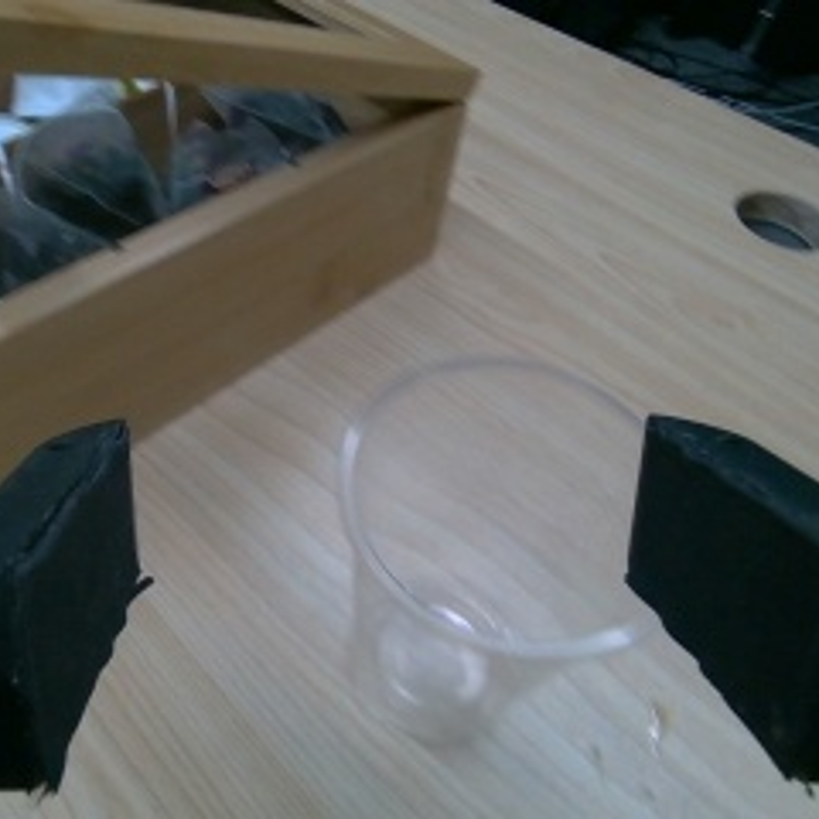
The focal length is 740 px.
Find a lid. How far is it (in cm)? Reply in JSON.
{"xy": [267, 42], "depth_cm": 20.4}
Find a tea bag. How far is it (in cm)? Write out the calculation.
Location: (223, 158)
Edges: (171, 174), (267, 130)
Size in the image = √((267 - 171)² + (174 - 130)²) = 106 px
True size ≈ 3.9 cm
Depth = focal length · true size / size in the image = 740 · 3.9 / 106 = 27.2 cm
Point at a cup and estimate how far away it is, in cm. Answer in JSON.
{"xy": [493, 445], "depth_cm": 17.8}
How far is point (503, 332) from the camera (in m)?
0.309
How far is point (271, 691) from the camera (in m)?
0.212
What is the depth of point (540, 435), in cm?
17.3
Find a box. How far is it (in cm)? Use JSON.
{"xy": [131, 332], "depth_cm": 22.3}
